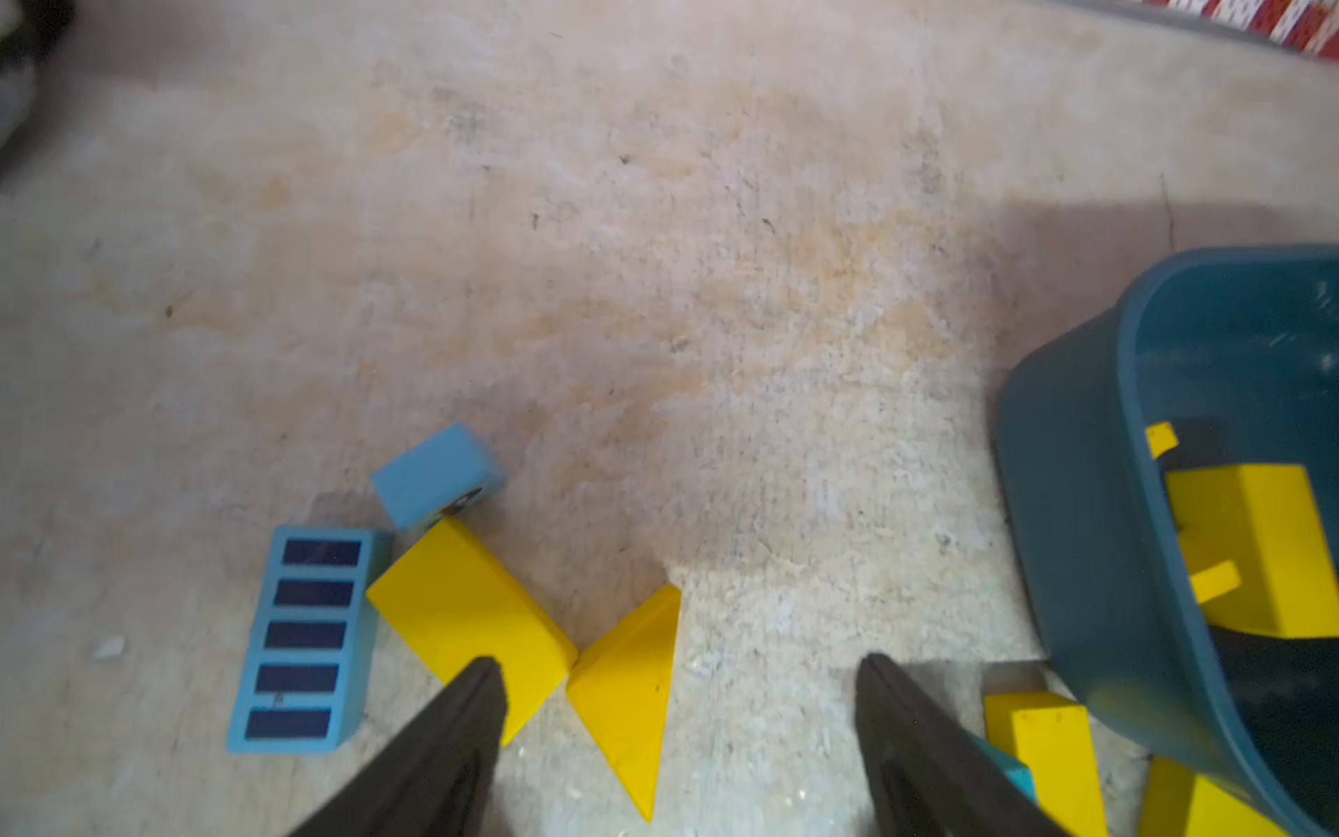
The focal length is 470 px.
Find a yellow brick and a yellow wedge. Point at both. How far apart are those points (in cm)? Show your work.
Yellow brick: at (464, 615), depth ≈ 14.4 cm
Yellow wedge: at (626, 695), depth ≈ 13.5 cm
Offset in the image plane ≈ 5.4 cm
Depth offset = 14.4 − 13.5 = 0.9 cm
Straight-line distance = √(offset in the image plane² + depth offset²) = √(5.4² + 0.9²) = 5.5 cm
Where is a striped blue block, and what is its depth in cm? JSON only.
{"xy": [305, 637], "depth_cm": 13.7}
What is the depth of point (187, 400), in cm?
15.9
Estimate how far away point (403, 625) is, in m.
0.14
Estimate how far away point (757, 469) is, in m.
0.18
